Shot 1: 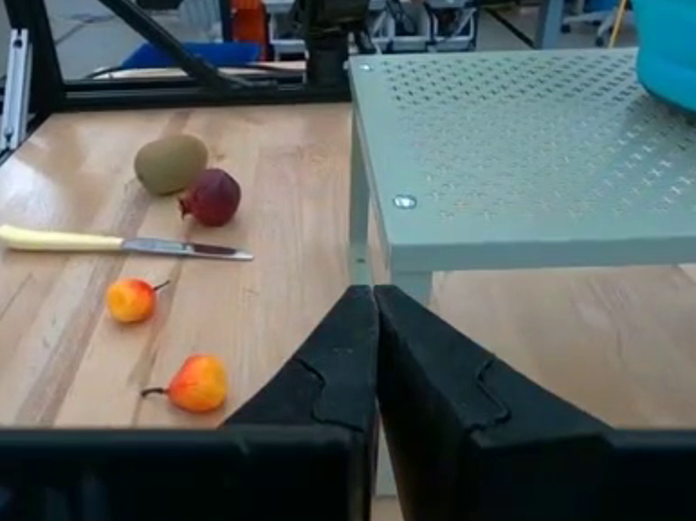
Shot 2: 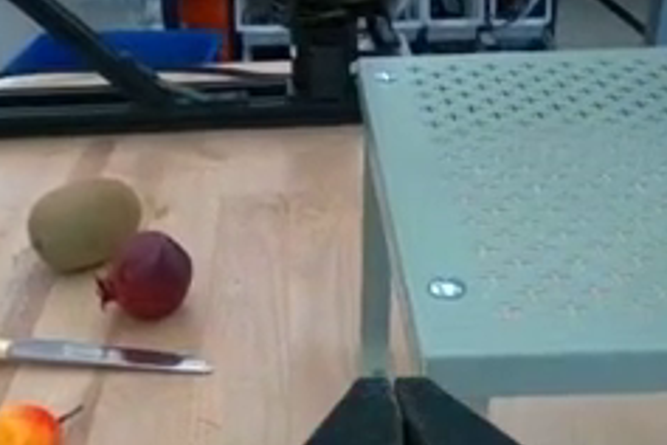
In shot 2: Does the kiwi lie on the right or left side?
Left.
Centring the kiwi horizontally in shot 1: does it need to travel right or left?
Right.
